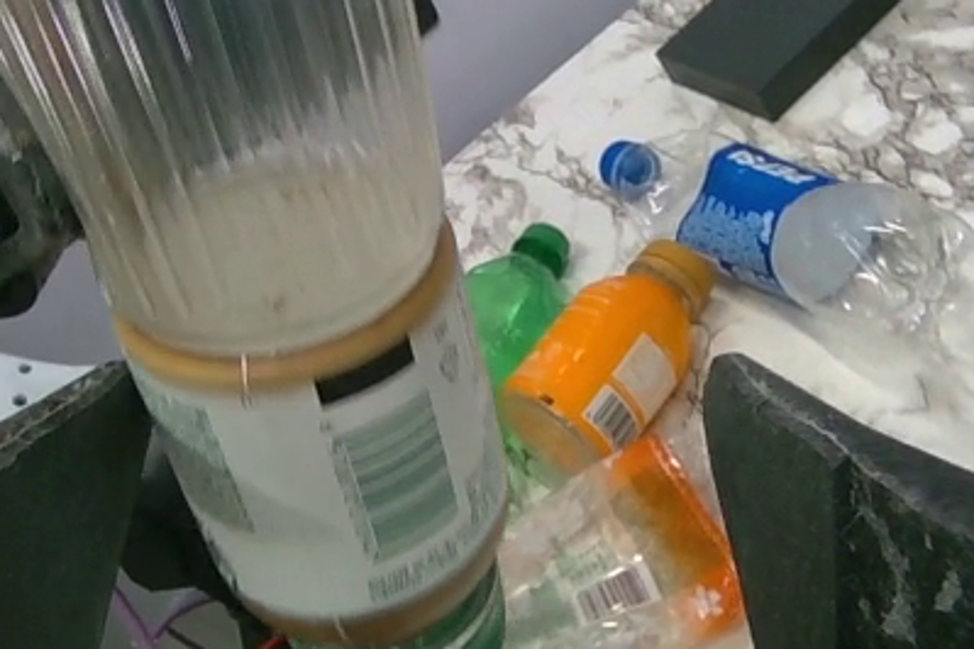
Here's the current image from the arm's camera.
Measured at the fingertips, my distance to the bottle @ (606, 369) is 28.4 cm.
